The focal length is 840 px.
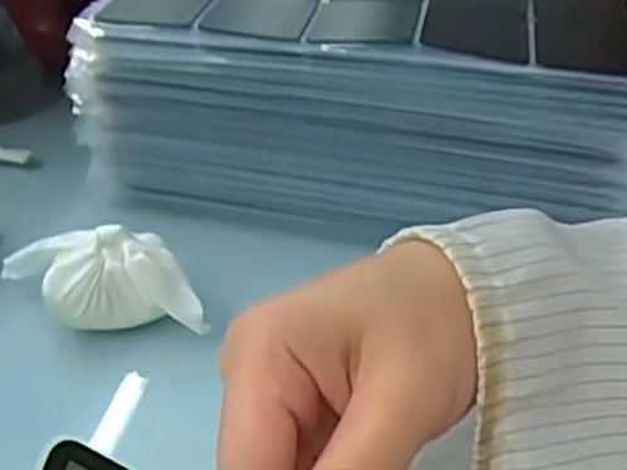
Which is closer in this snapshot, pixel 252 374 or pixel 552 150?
pixel 252 374

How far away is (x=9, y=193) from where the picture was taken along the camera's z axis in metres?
0.49

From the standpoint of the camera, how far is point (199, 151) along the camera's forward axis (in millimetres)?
423

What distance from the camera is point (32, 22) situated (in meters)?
0.62

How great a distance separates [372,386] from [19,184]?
1.095 ft

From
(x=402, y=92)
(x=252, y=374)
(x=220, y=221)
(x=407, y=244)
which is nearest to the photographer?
(x=252, y=374)

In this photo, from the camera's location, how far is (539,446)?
23.8cm

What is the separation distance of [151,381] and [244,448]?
196mm

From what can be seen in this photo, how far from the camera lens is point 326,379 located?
0.735ft

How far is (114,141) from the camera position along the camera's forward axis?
0.44m

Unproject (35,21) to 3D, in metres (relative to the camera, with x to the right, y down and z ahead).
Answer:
(-0.205, -0.158, 0.614)

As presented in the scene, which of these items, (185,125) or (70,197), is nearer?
(185,125)

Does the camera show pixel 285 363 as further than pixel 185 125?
No

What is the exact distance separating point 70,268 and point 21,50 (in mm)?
265

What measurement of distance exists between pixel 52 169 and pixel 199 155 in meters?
0.12

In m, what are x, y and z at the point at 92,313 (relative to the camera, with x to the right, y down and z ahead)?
(-0.095, 0.034, 0.358)

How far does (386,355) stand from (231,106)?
0.21 m

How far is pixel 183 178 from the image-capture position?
0.43 meters

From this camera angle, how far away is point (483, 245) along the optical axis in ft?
0.80

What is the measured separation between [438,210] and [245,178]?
0.10 metres

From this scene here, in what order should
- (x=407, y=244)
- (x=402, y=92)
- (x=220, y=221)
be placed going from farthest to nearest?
(x=220, y=221)
(x=402, y=92)
(x=407, y=244)

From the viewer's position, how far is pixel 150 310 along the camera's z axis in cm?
36.4

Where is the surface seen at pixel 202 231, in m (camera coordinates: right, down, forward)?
(-0.061, -0.002, 0.457)
